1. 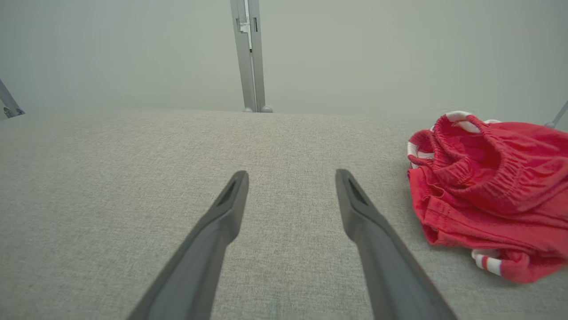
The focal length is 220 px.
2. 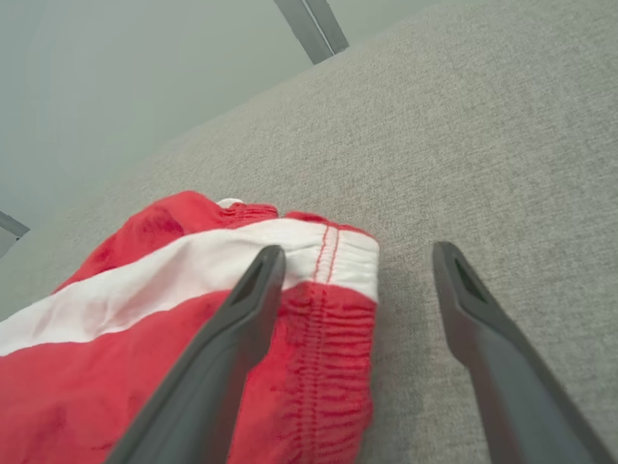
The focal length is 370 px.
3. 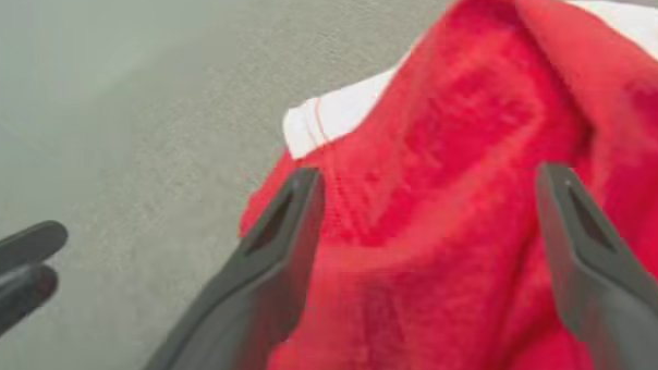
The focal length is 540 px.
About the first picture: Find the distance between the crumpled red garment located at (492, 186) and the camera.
15.5 centimetres

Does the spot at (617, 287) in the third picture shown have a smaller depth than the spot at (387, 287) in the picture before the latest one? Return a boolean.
True

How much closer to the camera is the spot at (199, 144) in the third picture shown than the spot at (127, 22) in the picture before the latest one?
29.9 centimetres

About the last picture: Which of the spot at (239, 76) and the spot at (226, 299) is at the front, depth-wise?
The spot at (226, 299)

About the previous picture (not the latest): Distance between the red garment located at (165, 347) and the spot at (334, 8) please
63.1 centimetres

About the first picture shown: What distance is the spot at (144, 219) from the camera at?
21.0 centimetres

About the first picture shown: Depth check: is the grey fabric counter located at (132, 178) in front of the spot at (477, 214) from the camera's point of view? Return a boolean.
False

